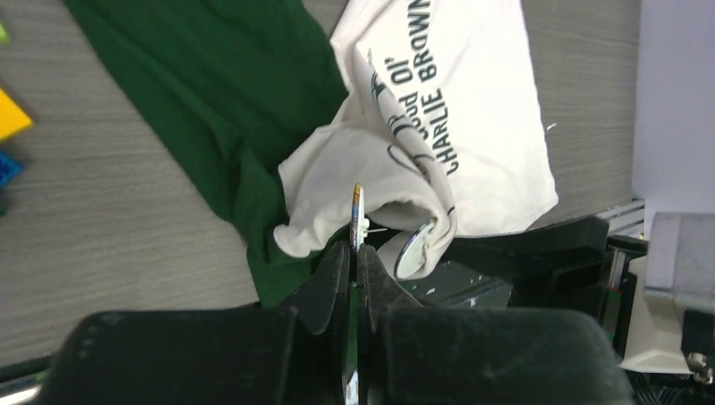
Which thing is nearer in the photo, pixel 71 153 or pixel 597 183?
pixel 71 153

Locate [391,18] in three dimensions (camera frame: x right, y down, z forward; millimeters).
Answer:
(34, -185, 363)

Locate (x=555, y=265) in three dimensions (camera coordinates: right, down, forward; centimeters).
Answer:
(12.5, 3.9, 22.9)

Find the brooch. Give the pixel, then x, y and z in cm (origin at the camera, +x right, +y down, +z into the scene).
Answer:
[357,210], at (0.0, 0.3, 14.5)

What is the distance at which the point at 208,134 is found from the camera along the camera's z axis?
279 millimetres

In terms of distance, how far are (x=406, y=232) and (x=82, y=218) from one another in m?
0.228

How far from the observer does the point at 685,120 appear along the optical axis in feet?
2.173

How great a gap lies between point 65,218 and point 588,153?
70.1cm

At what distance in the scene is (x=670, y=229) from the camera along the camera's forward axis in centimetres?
15.4

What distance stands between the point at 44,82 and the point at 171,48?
0.083 meters

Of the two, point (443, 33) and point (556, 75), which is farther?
point (556, 75)

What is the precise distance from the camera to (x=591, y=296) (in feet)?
0.653

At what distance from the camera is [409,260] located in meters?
0.208

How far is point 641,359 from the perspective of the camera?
6.98 inches

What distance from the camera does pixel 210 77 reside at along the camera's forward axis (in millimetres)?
283

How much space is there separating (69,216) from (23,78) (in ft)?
0.305

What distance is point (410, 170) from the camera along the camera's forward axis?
23.2 centimetres

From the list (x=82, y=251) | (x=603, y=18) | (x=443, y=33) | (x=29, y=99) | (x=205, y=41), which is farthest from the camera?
(x=603, y=18)
